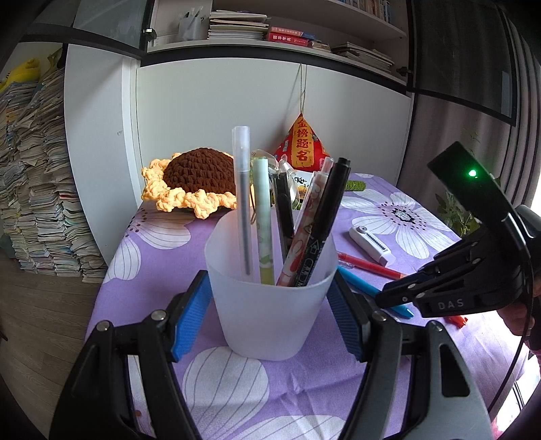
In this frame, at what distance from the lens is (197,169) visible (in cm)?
27.3

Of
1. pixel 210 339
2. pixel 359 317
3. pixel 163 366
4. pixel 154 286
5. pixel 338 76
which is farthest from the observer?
pixel 338 76

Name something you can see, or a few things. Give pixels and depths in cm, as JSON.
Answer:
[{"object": "frosted plastic cup", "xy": [270, 304], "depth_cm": 8.8}, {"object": "blue pen", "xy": [358, 284], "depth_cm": 19.9}]

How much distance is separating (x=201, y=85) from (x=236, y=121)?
15.9cm

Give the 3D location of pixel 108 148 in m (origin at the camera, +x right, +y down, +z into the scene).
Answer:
(-0.471, -0.209, 0.433)

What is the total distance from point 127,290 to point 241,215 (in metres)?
0.17

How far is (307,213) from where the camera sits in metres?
0.11

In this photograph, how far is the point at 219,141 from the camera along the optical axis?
1.937 feet

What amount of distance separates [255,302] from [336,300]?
0.04 meters

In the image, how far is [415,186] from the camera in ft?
2.63

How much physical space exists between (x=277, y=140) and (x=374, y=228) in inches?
17.83

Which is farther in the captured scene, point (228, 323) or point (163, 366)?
point (228, 323)

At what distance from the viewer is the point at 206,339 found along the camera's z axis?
14.3cm

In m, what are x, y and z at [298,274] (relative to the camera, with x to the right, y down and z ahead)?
(0.015, 0.029, 0.111)

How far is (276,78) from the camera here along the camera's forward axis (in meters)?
0.52

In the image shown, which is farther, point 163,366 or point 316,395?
point 316,395

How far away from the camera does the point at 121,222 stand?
0.56 metres

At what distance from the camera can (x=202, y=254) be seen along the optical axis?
0.23 metres
